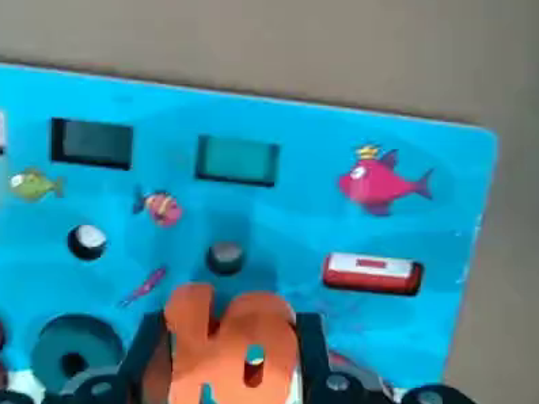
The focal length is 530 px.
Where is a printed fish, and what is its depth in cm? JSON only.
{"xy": [29, 186], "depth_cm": 17.2}
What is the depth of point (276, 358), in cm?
15.3
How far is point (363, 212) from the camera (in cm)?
17.5
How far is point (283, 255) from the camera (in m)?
0.178
